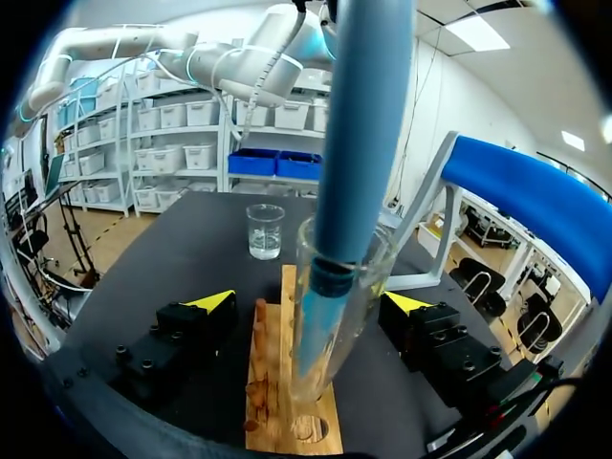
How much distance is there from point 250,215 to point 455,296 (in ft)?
1.361

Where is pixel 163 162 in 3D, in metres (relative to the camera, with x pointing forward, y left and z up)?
(1.419, 1.329, 0.560)

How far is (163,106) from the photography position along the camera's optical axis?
1.291 metres

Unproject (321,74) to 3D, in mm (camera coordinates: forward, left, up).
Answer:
(1356, -97, 1257)

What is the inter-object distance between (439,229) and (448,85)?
207.6 centimetres

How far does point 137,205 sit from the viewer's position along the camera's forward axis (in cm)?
166.2

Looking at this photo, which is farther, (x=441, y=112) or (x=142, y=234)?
(x=441, y=112)

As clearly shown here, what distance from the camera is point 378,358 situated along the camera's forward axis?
19.8 cm

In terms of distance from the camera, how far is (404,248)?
17.73 inches

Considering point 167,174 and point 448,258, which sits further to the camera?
point 448,258

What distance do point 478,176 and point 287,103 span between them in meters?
1.532

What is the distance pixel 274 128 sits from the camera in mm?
1501

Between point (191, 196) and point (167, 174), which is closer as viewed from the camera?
point (191, 196)

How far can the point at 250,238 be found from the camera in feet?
1.129

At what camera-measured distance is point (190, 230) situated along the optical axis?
1.291ft

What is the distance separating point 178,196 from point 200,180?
36.9cm

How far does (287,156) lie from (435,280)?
6.452ft

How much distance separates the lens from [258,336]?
0.488ft

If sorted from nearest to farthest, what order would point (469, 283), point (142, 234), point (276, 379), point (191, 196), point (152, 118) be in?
point (276, 379) < point (142, 234) < point (191, 196) < point (469, 283) < point (152, 118)

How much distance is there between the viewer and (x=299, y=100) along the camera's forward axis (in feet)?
5.788

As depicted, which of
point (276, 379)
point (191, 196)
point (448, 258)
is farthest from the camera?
point (448, 258)

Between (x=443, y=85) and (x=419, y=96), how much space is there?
53.1 cm

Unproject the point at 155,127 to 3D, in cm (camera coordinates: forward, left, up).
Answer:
(139.9, 154.6, 95.9)
